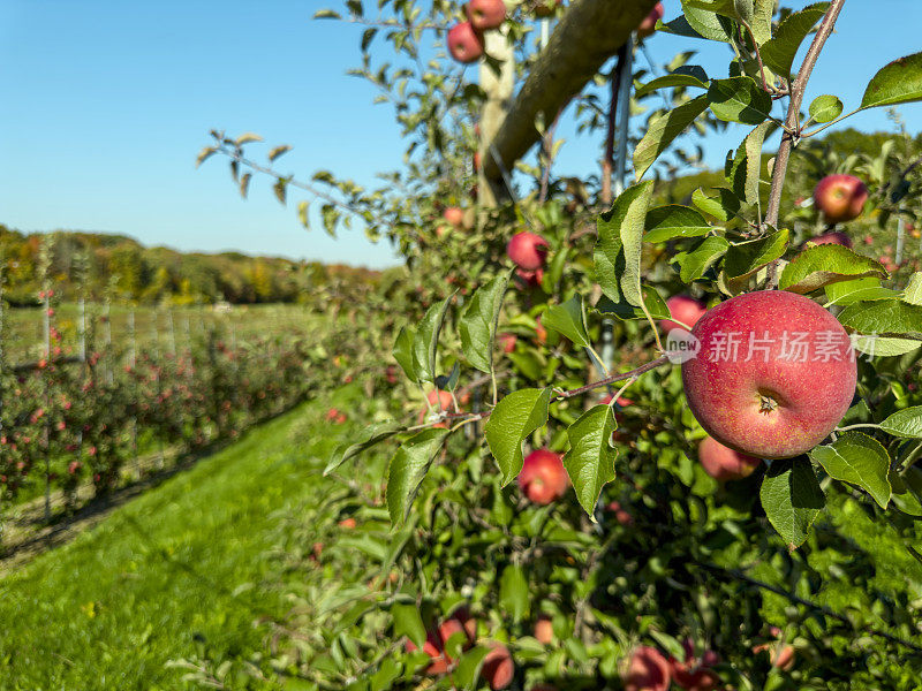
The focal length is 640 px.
Q1. Measure the straight-line distance from the green leaf near x=622, y=244 to the ripe red apple near x=770, y=373. (in centimetres)
A1. 9.3 cm

Q2. What's the camera's distance to the point at x=912, y=420? (in centimetres)
A2. 29.5 cm

Q3. Tell me how far into the scene the green leaf near x=622, y=244 sits, measured from the camera. (in centimetres)
A3. 32.1 cm

Q4. Say the depth of the ripe red apple near x=770, y=373. (in centimetres)
A4. 30.2 cm

Q5. How far does the camera sit from the point at x=662, y=228? (in centimetres)
A5. 31.9 cm

